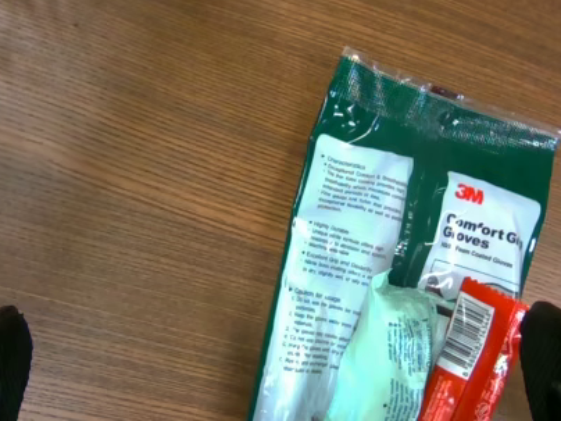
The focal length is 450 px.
[request] If pixels are streamed from the bottom row upward, does the red tube-like pack located at (481, 352) arrive after the green packet located at (421, 200)?
Options: no | yes
[reply] no
[request] If the robot must leave behind whichever item appears nearer the bottom of the photo, which of the red tube-like pack located at (481, 352) or the green packet located at (421, 200) does it take?
Options: the red tube-like pack | the green packet
[reply] the green packet
